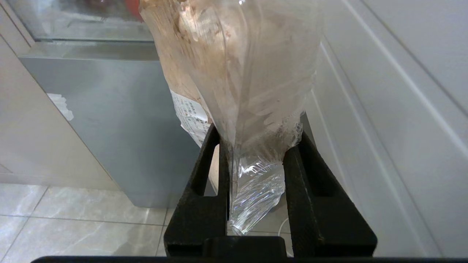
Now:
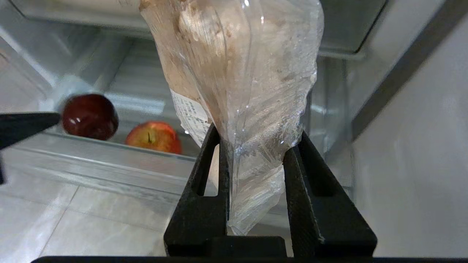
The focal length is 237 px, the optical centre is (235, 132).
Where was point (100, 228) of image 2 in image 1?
[71, 231]
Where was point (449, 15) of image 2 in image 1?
out of view
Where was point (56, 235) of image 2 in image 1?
[15, 246]
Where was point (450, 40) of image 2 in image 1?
out of view
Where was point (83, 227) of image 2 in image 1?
[50, 233]
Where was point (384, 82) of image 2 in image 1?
out of view
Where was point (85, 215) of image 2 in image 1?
[53, 220]
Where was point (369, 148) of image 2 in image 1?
out of view
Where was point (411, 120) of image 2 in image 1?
out of view
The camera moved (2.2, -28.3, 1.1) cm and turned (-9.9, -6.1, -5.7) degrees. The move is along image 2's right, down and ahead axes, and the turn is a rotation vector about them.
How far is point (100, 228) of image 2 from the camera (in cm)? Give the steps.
In image 1: (71, 231)
Lens distortion: small
Corrected for the turn = (71, 231) rotated by (9.9, 6.1, 5.7) degrees = (106, 168)
Parallax in y = 168 − 228 = -60 px
Pixels from centre = 168 − 132 = 36 px
Depth = (focal length × move down − pixels from centre × move ahead) / parallax = (237 × (-28.3) − 36 × 1.1) / (-60) = (-6707.1 − 39.6) / (-60) = -6746.7 / (-60) = 112.4 cm
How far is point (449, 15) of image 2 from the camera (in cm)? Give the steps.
In image 1: out of view, so can't triangulate
Depth by eye ≈ 13.5 cm
